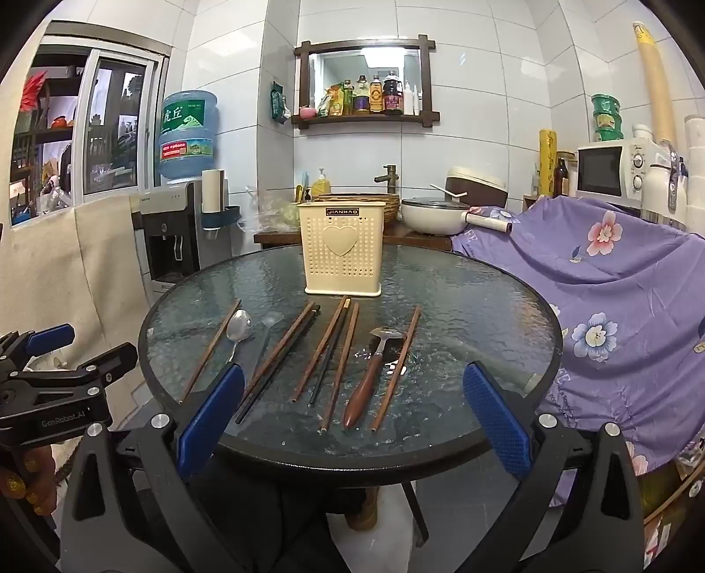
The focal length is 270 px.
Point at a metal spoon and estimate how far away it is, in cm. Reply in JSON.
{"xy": [239, 326], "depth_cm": 33.6}
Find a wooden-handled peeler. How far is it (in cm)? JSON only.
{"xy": [366, 388], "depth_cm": 23.6}
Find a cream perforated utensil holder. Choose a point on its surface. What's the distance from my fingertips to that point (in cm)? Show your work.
Where the fingertips would meet: pixel (354, 359), depth ~ 12.9 cm
Cream perforated utensil holder: pixel (342, 247), depth ~ 44.0 cm
Forward = object depth - fingertip depth = 44.0 - 12.9 = 31.1 cm
Right of the fingertips ~ -1.7 cm
Down from the fingertips ~ -9.7 cm
Straight-line distance = sqrt(forward**2 + right**2 + down**2) = sqrt(31.1**2 + (-1.7)**2 + (-9.7)**2) = 32.6 cm
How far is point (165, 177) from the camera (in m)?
0.906
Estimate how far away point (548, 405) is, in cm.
51.7
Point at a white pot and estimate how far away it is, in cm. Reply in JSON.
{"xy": [432, 216], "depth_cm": 94.0}
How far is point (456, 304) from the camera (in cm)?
43.5
